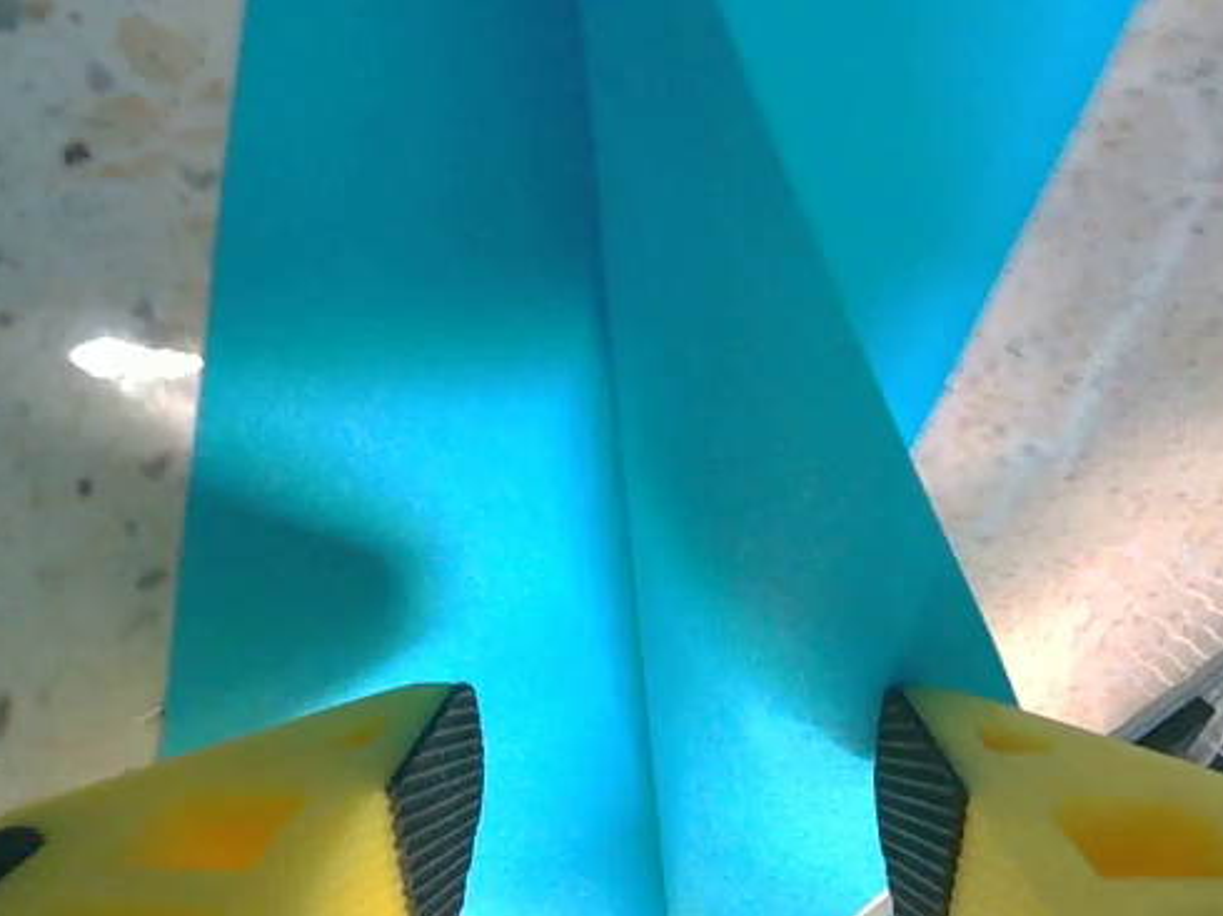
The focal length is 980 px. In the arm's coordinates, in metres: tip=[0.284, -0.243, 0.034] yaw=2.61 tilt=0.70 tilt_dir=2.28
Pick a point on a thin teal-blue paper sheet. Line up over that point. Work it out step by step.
Thin teal-blue paper sheet: at (660, 96)
Where the gripper would land: (556, 592)
Gap right in the image ≈ 0.016 m
Gap up in the image ≈ 0.052 m
Image right, in the arm's axes = (cos(yaw), sin(yaw)) = (cos(2.61), sin(2.61)) = (-0.862, 0.507)
Image up, in the arm's axes = (-sin(yaw), cos(yaw)) = (-0.507, -0.862)
Move = gap right · image right + gap up · image up = 0.016 · (-0.862, 0.507) + 0.052 · (-0.507, -0.862) = (-0.040, -0.037) m
Goal = tip + move = (0.284, -0.243) + (-0.040, -0.037) = (0.244, -0.280) m
Length of the move = √((-0.040)² + (-0.037)²) = 0.054 m
Lined up before moving (within 0.02 m)? 0.054 ≥ 0.02, so no
